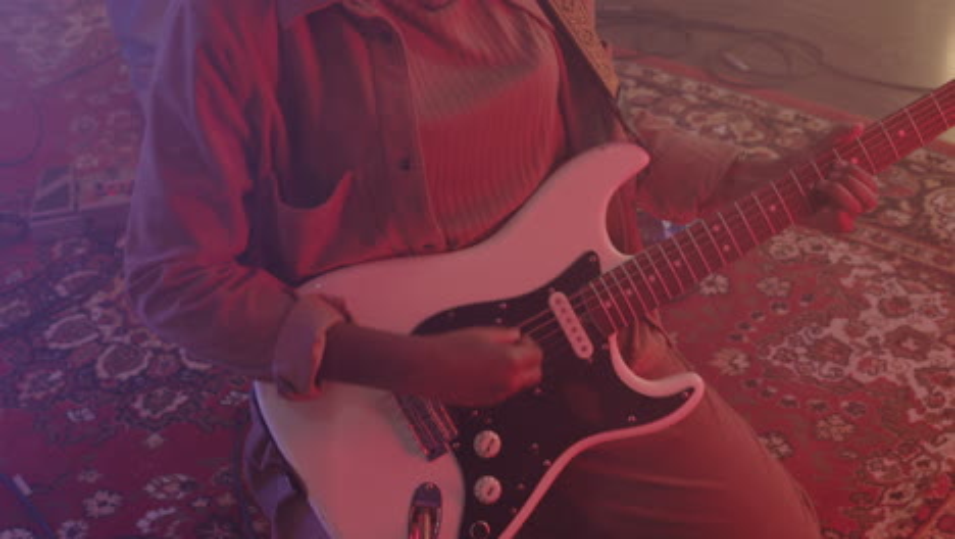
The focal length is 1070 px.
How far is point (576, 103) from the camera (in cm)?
133.6
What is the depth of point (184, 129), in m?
1.08
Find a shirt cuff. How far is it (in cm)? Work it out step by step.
Pixel: (305, 344)
Opposite edges: (286, 397), (321, 297)
Size in the image = sqrt((321 - 286)**2 + (397 - 297)**2) = 106 px
Real size ~ 11.0 cm
Depth = focal length * real size / size in the image = 1070 * 11.0 / 106 = 111.0 cm
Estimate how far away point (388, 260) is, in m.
1.20
